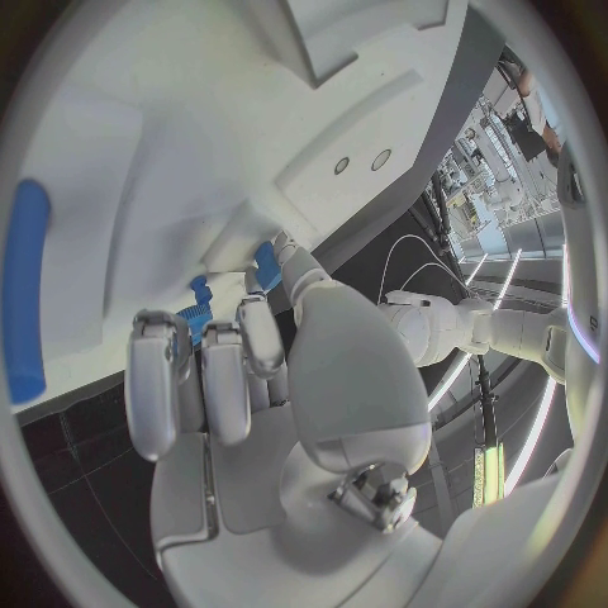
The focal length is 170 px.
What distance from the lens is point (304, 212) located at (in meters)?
0.127

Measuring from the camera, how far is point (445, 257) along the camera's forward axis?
0.534 meters

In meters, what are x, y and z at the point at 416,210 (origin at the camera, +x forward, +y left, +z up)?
(0.542, -0.467, 0.293)

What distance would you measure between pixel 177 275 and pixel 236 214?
0.176 ft

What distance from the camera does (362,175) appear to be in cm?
12.7

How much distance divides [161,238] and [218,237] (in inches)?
1.48

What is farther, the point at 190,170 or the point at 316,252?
the point at 316,252

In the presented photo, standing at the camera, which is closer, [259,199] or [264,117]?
[264,117]

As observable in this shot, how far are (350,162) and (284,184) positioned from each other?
5.1cm

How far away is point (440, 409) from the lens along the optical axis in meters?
2.267

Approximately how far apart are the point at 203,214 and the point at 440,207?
740 mm

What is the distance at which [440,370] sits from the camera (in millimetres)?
1019

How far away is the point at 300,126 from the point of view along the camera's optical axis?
66 millimetres

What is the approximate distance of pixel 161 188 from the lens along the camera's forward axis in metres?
0.049

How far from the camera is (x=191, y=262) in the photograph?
102mm

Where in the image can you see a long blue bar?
(25, 290)

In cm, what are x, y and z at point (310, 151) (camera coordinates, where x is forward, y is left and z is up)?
(8.2, -0.7, 6.8)

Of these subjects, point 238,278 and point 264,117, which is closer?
point 264,117
